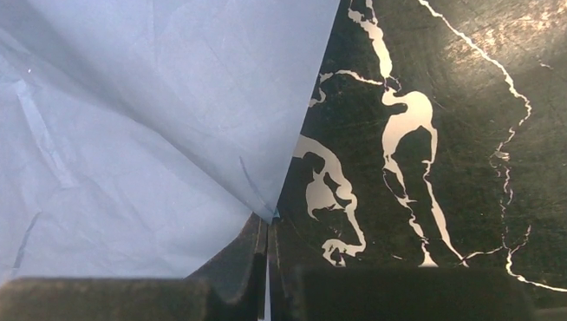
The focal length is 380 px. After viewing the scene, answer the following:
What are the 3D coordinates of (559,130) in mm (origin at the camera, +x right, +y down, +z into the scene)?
(91, -10, 125)

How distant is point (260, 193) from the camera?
0.16 meters

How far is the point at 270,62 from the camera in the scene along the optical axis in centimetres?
14.0

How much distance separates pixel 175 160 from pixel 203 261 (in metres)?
0.06

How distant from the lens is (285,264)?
0.09 meters

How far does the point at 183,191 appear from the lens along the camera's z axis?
0.587 ft

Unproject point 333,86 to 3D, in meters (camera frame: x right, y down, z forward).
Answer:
(0.018, -0.027, 0.139)

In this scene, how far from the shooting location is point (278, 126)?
150mm

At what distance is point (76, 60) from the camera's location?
0.528 feet

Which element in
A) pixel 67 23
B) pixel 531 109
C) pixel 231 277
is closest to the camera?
pixel 231 277

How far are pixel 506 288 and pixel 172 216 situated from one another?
17.3 centimetres

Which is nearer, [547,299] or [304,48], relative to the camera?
[304,48]

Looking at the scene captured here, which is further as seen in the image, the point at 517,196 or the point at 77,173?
the point at 77,173

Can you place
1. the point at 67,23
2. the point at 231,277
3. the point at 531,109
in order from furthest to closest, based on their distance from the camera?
1. the point at 67,23
2. the point at 531,109
3. the point at 231,277

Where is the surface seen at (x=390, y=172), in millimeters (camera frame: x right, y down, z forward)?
(42, 5, 148)

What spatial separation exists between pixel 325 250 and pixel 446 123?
0.08 meters

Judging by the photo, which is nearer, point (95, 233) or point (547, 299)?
point (547, 299)

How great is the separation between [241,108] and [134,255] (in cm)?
11.6

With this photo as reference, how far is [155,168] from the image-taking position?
178 millimetres

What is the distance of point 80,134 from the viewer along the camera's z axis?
182 millimetres

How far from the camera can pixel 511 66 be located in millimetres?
120

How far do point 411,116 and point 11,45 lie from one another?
0.18m

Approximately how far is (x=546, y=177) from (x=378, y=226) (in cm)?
6.3
